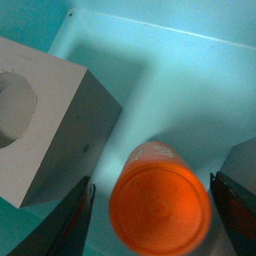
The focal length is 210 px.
How far should you strafe to line up with the cylinder at pixel (160, 205) in cm?
The left-right offset of the cylinder at pixel (160, 205) with respect to the end effector is 0.7 cm right.

Where along the depth axis is the cylinder at pixel (160, 205), counting from the camera in cm?
The camera is separated from the cylinder at pixel (160, 205) by 9.0 cm.

